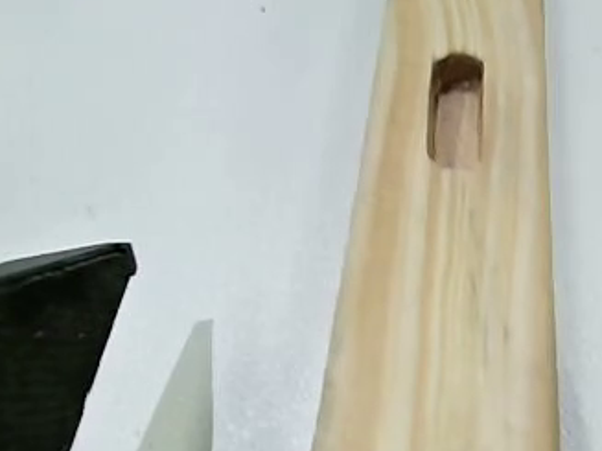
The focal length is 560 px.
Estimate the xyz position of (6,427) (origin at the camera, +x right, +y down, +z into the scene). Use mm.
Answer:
(-36, 25, 77)

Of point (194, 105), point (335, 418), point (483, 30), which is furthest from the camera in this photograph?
point (194, 105)

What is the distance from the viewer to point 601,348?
0.356 ft

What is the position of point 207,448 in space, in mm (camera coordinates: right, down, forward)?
(-18, 44, 115)

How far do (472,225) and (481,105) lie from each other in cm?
2.9

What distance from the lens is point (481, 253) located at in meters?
0.096

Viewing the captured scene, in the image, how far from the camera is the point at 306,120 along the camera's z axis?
0.147 meters

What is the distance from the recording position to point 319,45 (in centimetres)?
16.0

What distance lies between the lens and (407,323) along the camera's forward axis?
94 mm

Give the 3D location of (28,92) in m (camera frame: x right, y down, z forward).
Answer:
(-0.074, -0.037, 0.170)

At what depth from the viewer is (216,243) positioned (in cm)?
13.4

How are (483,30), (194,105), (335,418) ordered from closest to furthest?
(335,418), (483,30), (194,105)

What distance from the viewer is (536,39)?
117 millimetres

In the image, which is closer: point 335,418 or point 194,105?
point 335,418

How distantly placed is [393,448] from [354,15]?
12.6 centimetres

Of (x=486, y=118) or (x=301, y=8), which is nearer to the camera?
(x=486, y=118)

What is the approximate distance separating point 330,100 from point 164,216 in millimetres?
51

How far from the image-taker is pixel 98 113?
0.161 meters

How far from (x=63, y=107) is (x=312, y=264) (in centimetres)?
8.5

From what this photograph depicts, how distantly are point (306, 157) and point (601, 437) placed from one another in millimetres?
91

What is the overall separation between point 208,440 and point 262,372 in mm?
16

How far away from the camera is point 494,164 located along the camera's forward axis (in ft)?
0.339

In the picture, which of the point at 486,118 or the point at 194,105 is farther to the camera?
the point at 194,105
